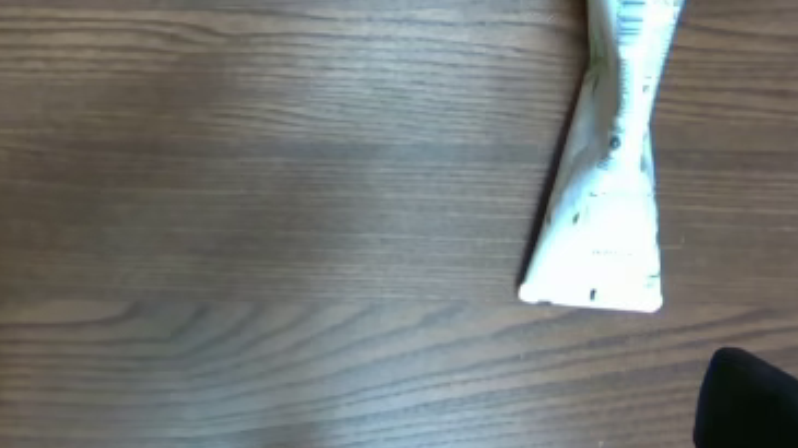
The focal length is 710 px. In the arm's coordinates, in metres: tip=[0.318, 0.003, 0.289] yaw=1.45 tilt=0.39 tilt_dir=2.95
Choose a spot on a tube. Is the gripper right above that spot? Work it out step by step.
Tube: at (595, 265)
Spot straight below the gripper: (297, 164)
Gap right in the picture ≈ 0.158 m
Gap up in the picture ≈ -0.049 m
Picture right, in the arm's axes = (cos(yaw), sin(yaw)) = (cos(1.45), sin(1.45)) = (0.121, 0.993)
Picture up, in the arm's axes = (-sin(yaw), cos(yaw)) = (-0.993, 0.121)
Move = gap right · picture right + gap up · picture up = 0.158 · (0.121, 0.993) + (-0.049) · (-0.993, 0.121) = (0.068, 0.151) m
New position = tip + move = (0.318, 0.003) + (0.068, 0.151) = (0.386, 0.154) m
Length of the move = √(0.068² + 0.151²) = 0.166 m
Lined up (within 0.02 m)? 0.166 ≥ 0.02, so no
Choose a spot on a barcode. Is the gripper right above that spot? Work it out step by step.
Barcode: at (628, 3)
Spot straight below the gripper: (297, 164)
Gap right in the picture ≈ 0.155 m
Gap up in the picture ≈ 0.083 m
Picture right, in the arm's axes = (cos(yaw), sin(yaw)) = (cos(1.45), sin(1.45)) = (0.121, 0.993)
Picture up, in the arm's axes = (-sin(yaw), cos(yaw)) = (-0.993, 0.121)
Move = gap right · picture right + gap up · picture up = 0.155 · (0.121, 0.993) + 0.083 · (-0.993, 0.121) = (-0.064, 0.164) m
New position = tip + move = (0.318, 0.003) + (-0.064, 0.164) = (0.254, 0.167) m
Length of the move = √((-0.064)² + 0.164²) = 0.176 m
Lined up (within 0.02 m)? 0.176 ≥ 0.02, so no
